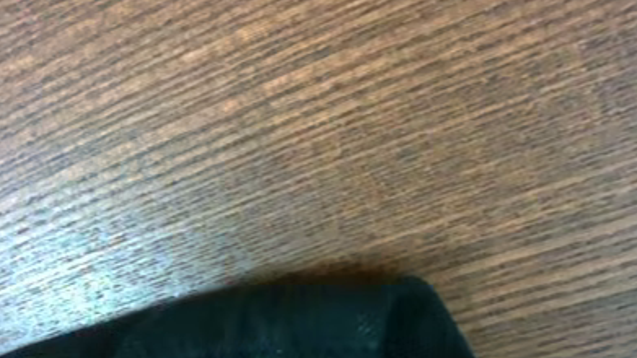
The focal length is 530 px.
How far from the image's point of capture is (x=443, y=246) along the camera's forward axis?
0.312 feet

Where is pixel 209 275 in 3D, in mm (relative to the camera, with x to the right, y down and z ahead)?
(-22, 19, 105)

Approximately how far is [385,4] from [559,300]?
2.42 inches

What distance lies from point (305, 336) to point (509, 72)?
6.0 centimetres

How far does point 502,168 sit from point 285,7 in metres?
0.051

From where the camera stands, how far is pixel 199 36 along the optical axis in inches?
4.21

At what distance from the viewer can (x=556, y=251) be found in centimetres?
9.0

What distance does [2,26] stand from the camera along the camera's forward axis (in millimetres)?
118

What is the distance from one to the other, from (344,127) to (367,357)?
0.140 ft

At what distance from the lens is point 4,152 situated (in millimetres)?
117

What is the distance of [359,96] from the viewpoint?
9.9cm

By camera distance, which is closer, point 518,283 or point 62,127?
point 518,283

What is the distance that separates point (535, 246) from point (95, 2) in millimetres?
100

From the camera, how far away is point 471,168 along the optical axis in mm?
94

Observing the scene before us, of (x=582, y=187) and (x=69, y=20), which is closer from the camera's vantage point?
(x=582, y=187)

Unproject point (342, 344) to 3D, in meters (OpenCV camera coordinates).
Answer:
(0.005, 0.031, 0.096)

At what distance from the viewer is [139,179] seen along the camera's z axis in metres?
0.109

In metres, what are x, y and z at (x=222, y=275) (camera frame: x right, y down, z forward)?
(-0.019, 0.019, 0.105)

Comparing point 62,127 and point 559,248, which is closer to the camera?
point 559,248

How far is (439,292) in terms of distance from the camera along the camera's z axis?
3.74 inches
